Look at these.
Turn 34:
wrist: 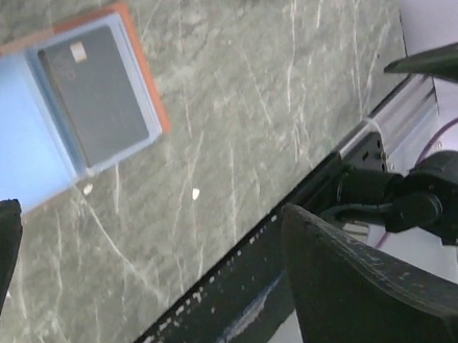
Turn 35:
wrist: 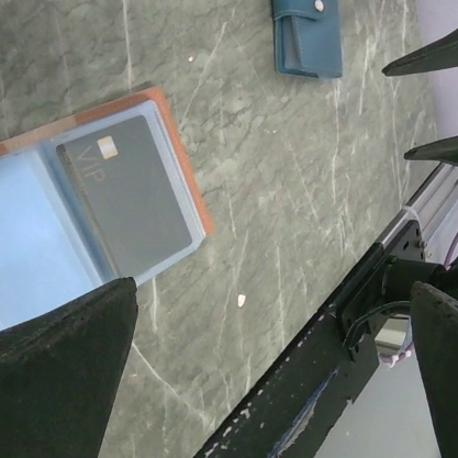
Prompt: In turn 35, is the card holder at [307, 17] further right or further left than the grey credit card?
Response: right

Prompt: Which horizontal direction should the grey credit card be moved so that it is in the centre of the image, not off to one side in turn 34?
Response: right

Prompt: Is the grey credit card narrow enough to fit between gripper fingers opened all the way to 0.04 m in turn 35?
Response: No.

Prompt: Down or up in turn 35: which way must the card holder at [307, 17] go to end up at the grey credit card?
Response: down

